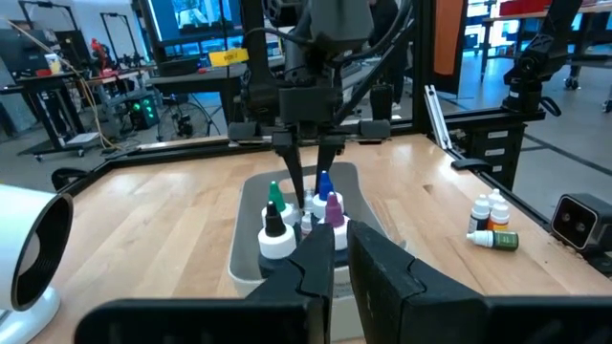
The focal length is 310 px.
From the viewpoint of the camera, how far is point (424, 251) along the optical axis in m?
0.348

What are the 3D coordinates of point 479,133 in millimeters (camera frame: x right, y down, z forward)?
(396, -98, 713)

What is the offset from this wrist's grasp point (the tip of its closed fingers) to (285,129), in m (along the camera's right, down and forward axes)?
(-0.036, -0.070, 0.238)

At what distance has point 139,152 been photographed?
29.97 inches

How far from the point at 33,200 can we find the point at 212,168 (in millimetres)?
384

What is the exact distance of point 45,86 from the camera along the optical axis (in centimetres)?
336.1

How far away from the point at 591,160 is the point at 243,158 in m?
2.848

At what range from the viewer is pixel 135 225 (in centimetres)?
46.9

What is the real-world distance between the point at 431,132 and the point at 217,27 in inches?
43.94

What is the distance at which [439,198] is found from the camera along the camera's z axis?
44.9 cm

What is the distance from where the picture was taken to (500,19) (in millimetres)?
3889

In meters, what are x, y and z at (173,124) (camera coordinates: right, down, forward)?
(-1.438, -0.540, 3.287)

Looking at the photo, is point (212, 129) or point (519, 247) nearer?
point (519, 247)

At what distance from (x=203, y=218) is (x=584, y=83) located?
5572 mm

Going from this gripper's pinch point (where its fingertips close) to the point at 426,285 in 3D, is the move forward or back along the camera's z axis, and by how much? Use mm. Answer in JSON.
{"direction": "back", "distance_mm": 47}

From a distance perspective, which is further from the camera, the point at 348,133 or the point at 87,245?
the point at 87,245

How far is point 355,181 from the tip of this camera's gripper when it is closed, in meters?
0.286

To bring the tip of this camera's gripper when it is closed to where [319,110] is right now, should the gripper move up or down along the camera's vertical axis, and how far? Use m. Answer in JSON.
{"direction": "up", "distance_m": 0.083}

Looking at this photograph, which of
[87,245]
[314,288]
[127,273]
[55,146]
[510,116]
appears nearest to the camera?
[314,288]

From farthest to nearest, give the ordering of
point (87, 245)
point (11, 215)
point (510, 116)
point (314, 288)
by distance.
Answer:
1. point (510, 116)
2. point (87, 245)
3. point (11, 215)
4. point (314, 288)

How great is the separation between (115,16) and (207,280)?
547.5 centimetres

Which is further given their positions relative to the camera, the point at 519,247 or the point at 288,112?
the point at 519,247

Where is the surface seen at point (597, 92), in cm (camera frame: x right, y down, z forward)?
(366.7, -105.8, 389.8)

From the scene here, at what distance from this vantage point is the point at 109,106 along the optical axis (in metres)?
3.967

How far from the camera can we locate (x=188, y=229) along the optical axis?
17.40 inches

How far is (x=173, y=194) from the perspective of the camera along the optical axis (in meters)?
0.553

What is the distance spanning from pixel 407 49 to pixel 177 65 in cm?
87.0
